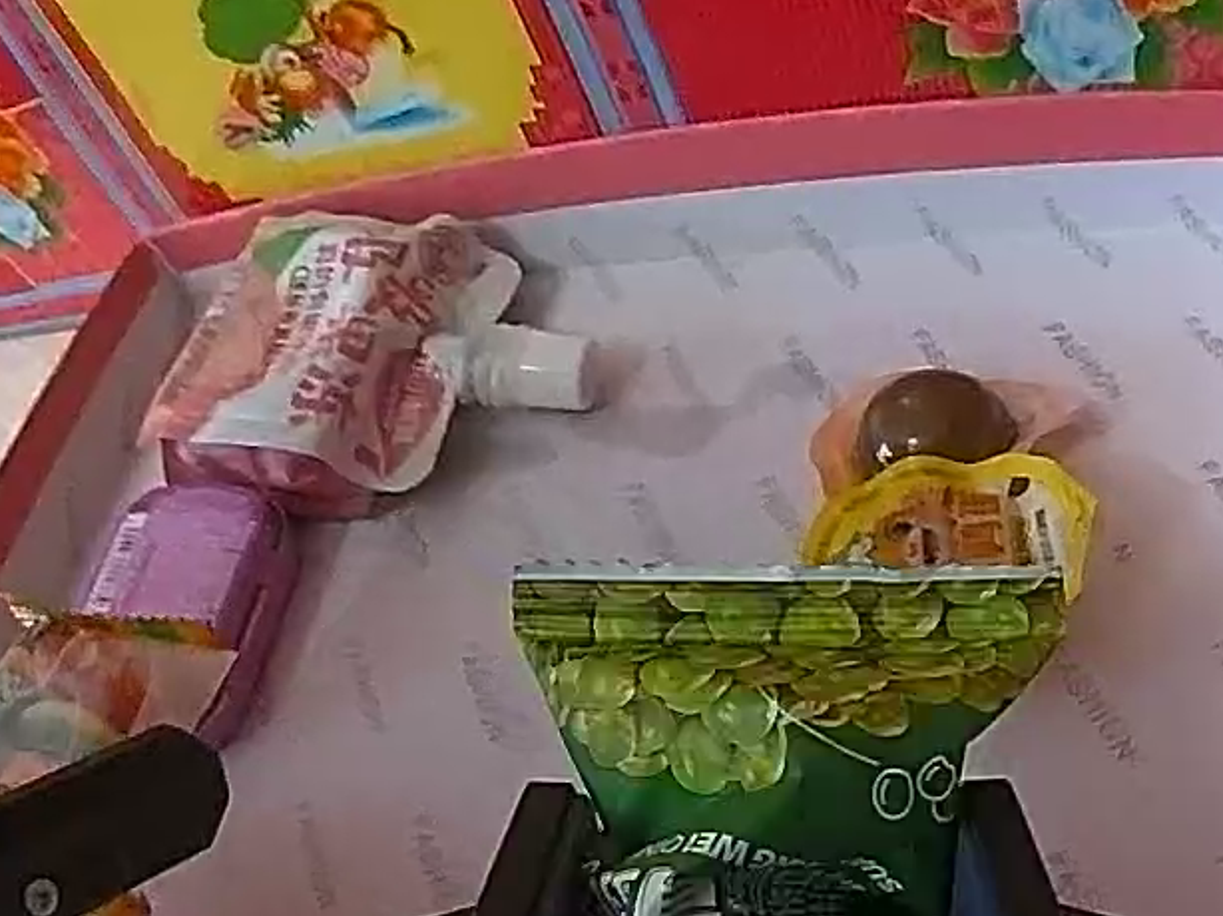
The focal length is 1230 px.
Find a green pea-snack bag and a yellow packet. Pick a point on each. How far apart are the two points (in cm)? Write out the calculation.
Green pea-snack bag: pixel (767, 731), depth ≈ 11.2 cm
Yellow packet: pixel (1010, 506), depth ≈ 18.8 cm
Offset across the image ≈ 4.2 cm
Depth offset = 18.8 - 11.2 = 7.6 cm
Distance = √(offset across the image² + depth offset²) = √(4.2² + 7.6²) = 8.7 cm
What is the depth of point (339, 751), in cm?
21.4
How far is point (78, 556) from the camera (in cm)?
26.5
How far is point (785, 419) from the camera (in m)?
0.23
